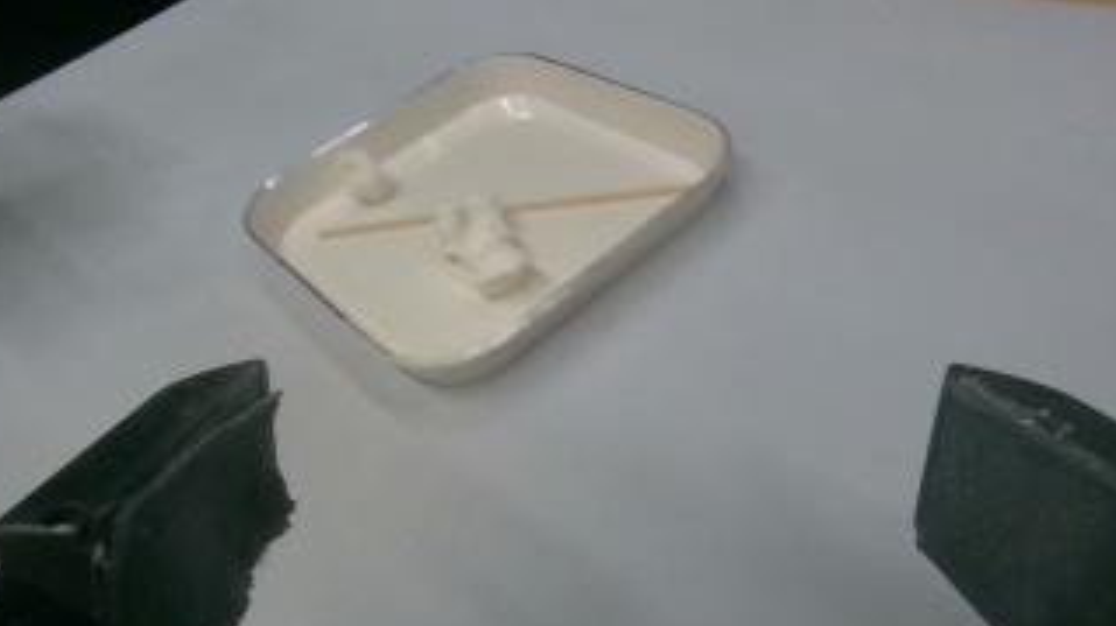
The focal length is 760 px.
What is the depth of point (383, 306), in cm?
27.6
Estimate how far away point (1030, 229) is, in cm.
23.7
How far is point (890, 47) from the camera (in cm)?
31.9
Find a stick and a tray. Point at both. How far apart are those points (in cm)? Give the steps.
Stick: at (568, 204), depth ≈ 29.0 cm
Tray: at (481, 361), depth ≈ 23.5 cm
Difference across the image ≈ 6.8 cm
Depth difference = 29.0 - 23.5 = 5.5 cm
Distance = √(difference across the image² + depth difference²) = √(6.8² + 5.5²) = 8.7 cm
